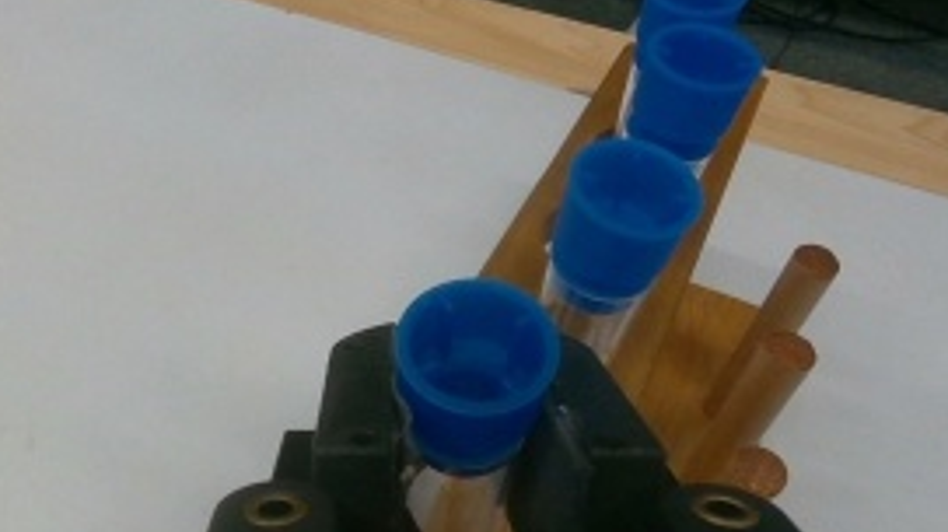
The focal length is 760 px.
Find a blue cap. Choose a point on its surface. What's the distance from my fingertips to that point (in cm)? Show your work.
Where the fingertips would meet: pixel (440, 396), depth ≈ 11.2 cm
Blue cap: pixel (477, 330), depth ≈ 8.8 cm
Ahead = object depth - fingertip depth = 8.8 - 11.2 = -2.4 cm
Right of the fingertips ≈ 0.2 cm
Down from the fingertips ≈ -0.9 cm
Total distance = √(ahead² + right² + down²) = √((-2.4)² + 0.2² + (-0.9)²) = 2.6 cm
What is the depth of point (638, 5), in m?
1.660
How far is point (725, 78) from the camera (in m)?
0.113
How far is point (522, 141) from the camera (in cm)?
30.6
